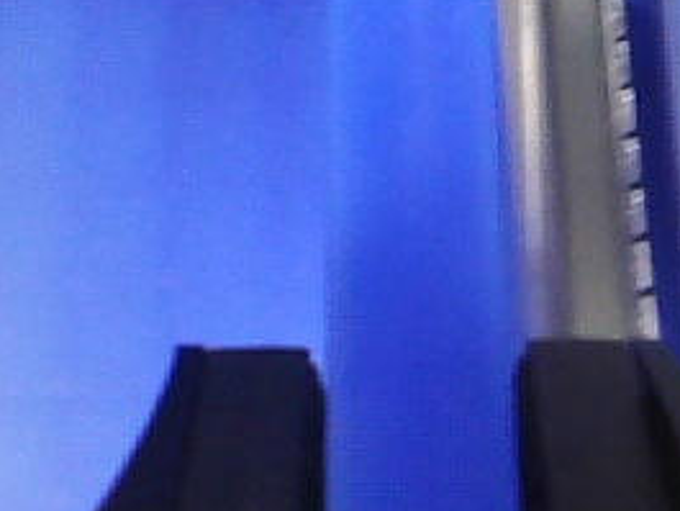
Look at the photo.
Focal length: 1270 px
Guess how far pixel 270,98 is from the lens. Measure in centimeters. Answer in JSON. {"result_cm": 28.4}
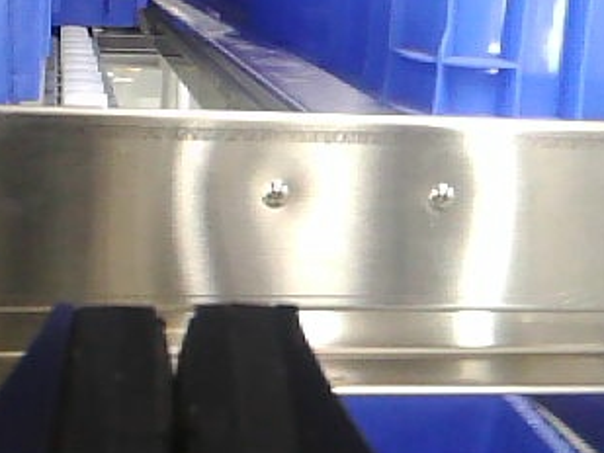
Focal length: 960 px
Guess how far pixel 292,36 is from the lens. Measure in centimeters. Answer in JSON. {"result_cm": 63.5}
